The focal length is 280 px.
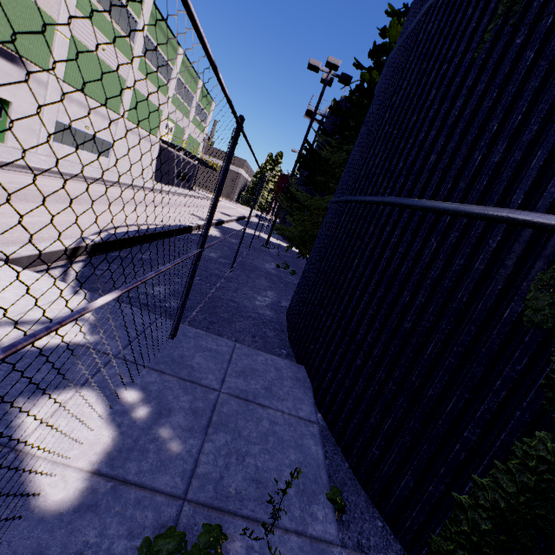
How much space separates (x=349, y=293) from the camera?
3889mm

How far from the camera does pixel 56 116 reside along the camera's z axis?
63.8 ft

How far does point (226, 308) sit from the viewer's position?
5988mm

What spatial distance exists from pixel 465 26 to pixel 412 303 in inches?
131

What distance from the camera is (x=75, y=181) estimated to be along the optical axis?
14781 millimetres

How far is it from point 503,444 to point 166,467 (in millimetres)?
2547

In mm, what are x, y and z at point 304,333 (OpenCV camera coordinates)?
(485, 993, 4926)

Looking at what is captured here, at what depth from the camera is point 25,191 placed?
30.7 ft

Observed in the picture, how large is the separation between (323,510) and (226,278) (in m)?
6.24

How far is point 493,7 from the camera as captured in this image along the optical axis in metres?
2.94

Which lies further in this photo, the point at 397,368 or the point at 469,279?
the point at 397,368

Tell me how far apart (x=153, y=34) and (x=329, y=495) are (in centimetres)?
3651

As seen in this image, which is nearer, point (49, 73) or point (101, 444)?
point (101, 444)

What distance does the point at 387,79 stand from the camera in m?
5.32

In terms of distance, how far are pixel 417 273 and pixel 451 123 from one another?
1706 millimetres

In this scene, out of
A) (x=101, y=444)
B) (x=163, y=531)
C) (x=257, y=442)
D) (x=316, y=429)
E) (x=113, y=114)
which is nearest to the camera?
(x=163, y=531)

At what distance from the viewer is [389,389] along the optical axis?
288cm

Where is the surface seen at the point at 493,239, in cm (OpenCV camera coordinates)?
(182, -32, 234)

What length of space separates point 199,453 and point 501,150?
3777 millimetres

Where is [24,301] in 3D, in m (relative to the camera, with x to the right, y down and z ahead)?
(-3.18, 0.30, 3.49)

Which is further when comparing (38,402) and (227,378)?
(227,378)

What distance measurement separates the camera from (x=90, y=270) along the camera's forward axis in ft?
19.4

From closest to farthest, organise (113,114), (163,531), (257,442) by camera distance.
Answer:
1. (163,531)
2. (257,442)
3. (113,114)
